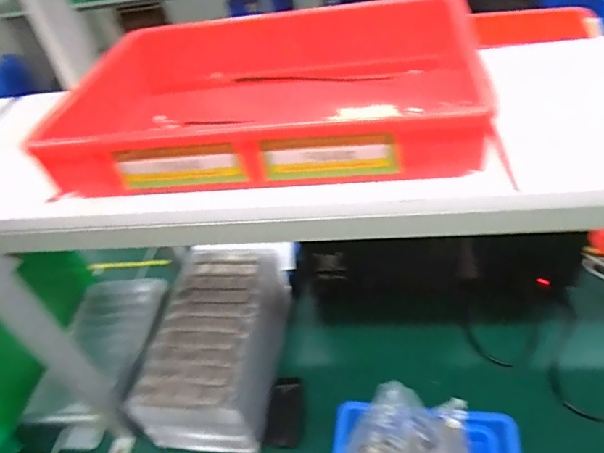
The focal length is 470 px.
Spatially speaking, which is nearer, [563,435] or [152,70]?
[152,70]

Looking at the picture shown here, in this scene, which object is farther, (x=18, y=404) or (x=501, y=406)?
(x=18, y=404)

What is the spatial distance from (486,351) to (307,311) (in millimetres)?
327

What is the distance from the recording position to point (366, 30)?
1.953 ft

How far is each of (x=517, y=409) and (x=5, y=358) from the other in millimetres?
824

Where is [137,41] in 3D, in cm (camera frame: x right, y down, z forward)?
(-20.7, -23.4, 60.0)

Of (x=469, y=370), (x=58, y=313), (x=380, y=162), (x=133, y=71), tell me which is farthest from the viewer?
(x=58, y=313)

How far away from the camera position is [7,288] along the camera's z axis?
23.71 inches

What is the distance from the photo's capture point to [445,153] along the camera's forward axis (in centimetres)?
40.6

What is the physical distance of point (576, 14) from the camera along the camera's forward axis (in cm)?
70.1

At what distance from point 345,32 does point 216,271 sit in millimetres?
459

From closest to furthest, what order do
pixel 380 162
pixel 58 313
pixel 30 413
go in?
pixel 380 162
pixel 30 413
pixel 58 313

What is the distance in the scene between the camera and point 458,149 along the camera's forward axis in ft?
1.31

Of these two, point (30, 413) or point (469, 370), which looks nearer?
point (469, 370)

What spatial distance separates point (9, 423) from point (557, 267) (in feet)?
3.22

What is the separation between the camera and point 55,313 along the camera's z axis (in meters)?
1.12

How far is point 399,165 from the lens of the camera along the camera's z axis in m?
0.43

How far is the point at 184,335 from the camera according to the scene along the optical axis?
0.78 meters

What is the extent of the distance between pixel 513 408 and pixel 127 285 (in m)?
0.78

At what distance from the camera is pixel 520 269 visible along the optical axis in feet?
2.71

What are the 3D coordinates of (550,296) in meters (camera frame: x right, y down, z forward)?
(0.441, 0.123, 0.825)

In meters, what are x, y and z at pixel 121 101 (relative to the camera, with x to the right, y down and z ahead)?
(-0.227, -0.158, 0.603)

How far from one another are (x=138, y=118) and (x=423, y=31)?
385 millimetres
